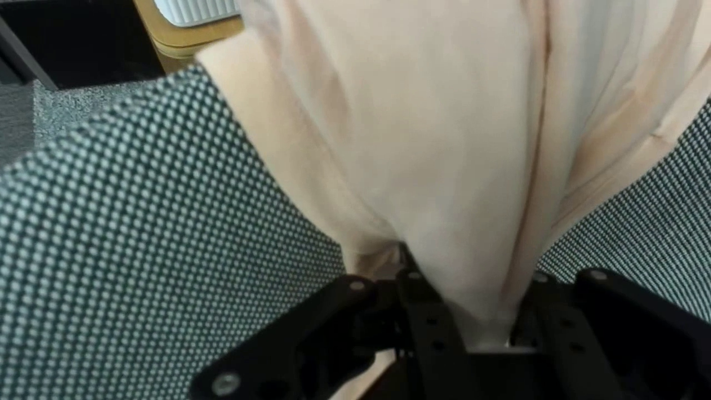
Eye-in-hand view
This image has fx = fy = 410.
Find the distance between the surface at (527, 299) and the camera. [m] Somewhere near 0.113 m.
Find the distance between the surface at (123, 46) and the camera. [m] Somewhere near 1.071 m.
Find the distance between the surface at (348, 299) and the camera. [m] Somewhere near 0.114 m.
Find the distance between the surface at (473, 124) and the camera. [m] Somewhere near 0.105 m.
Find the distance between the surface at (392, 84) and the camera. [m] Somewhere near 0.105 m.
